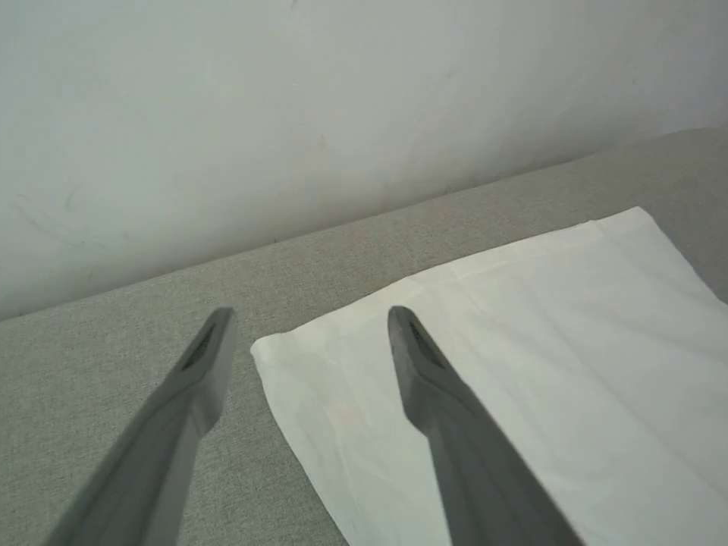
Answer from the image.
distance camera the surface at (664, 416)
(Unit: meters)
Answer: It's roughly 0.259m from the lens.
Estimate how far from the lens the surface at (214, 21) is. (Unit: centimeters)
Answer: That's 22.6cm.
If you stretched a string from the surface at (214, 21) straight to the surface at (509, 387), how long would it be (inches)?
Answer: It comes to 11.9in.
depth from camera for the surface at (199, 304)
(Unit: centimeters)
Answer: I'd say 25.4cm.
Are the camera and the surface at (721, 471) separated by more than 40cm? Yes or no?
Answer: No
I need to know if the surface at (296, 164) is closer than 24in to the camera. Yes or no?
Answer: Yes
